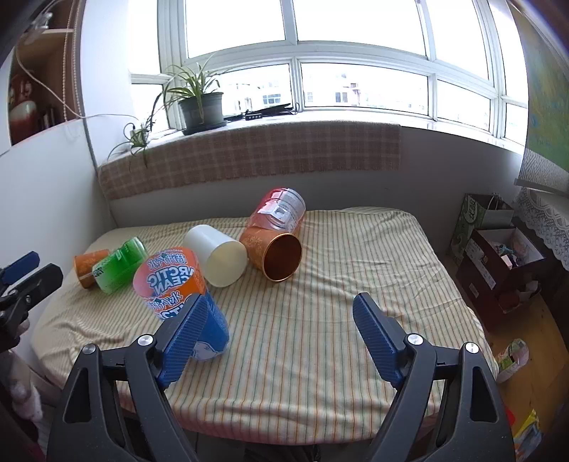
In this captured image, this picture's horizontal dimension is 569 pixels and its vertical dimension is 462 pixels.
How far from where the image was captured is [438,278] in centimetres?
27.7

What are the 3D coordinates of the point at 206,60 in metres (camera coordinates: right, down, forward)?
(-0.421, -1.010, 0.895)

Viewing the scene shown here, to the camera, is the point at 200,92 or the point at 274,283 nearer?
the point at 274,283

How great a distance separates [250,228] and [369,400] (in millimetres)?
291

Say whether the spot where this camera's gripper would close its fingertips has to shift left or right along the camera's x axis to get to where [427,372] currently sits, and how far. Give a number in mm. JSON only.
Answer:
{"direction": "right", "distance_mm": 48}

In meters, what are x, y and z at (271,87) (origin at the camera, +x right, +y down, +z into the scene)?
(-0.052, -0.861, 1.048)

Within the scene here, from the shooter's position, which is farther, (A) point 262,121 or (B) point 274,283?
(A) point 262,121

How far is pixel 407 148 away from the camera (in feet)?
1.559

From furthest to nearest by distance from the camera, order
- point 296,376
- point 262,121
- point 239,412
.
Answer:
point 262,121 > point 296,376 > point 239,412

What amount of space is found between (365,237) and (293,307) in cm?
18.7

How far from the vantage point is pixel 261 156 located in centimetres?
51.5

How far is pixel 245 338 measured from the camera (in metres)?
0.245

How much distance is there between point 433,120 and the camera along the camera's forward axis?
1.010 meters

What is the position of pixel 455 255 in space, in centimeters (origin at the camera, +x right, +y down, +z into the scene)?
(62.7, 6.7, 59.9)

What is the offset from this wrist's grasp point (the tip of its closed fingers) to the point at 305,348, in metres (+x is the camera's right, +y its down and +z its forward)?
(0.027, 0.091, 0.097)

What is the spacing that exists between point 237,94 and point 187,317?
1.339m

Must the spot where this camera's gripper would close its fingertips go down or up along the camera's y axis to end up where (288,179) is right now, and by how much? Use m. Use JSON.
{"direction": "up", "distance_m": 0.183}

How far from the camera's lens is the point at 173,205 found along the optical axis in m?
0.594

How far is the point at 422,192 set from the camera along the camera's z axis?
1.777 ft

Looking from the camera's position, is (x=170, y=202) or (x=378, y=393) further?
(x=170, y=202)

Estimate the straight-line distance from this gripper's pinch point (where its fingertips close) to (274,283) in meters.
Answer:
0.191

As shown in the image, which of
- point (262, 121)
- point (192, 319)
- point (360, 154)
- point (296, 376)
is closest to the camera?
point (192, 319)

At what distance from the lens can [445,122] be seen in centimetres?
100.5

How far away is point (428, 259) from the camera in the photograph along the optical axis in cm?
31.6

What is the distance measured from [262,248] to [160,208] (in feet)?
1.556

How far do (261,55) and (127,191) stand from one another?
3.217 ft

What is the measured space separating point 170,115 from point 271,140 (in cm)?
95.9
